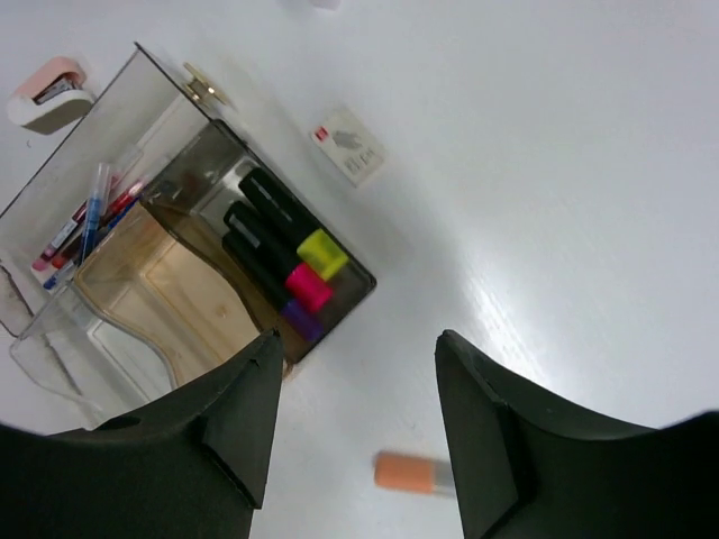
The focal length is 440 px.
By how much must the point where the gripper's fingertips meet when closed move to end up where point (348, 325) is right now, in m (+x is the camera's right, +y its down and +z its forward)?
(-0.012, 0.018, 0.204)

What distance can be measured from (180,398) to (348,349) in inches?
10.59

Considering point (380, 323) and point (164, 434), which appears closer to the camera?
point (164, 434)

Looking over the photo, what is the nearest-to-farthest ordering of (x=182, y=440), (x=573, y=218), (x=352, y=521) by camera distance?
(x=182, y=440) → (x=573, y=218) → (x=352, y=521)

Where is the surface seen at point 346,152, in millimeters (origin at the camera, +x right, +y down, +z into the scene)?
(-16, -93, 334)

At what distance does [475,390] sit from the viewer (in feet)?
0.320

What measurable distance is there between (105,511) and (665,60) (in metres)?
0.405

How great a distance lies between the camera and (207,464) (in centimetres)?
7.6

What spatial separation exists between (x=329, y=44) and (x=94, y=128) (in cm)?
19.2

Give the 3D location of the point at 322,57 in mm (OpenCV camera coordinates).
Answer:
(-36, -173, 351)

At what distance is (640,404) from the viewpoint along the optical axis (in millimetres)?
324

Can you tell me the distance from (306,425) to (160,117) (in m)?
0.285

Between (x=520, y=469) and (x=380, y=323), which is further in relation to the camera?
(x=380, y=323)

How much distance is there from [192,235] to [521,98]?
0.282 metres

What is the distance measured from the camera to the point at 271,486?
1.201 ft

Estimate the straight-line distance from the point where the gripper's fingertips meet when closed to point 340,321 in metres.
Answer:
0.206

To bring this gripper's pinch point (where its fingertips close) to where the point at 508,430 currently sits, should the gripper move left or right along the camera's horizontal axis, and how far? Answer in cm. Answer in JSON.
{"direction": "right", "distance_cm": 2.7}

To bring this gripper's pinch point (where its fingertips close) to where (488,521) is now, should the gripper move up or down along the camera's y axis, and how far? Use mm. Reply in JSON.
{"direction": "down", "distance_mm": 29}

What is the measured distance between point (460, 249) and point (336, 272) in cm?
9.6

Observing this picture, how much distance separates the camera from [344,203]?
351 mm

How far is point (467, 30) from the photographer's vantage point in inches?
13.17

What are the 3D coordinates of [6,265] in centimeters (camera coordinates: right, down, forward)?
(-32.7, -0.9, 39.5)

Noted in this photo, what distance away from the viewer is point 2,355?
394 mm

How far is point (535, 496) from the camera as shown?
0.215ft

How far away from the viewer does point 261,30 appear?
35.7 centimetres

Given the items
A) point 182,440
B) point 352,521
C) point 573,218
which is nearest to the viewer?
point 182,440

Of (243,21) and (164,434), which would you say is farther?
(243,21)
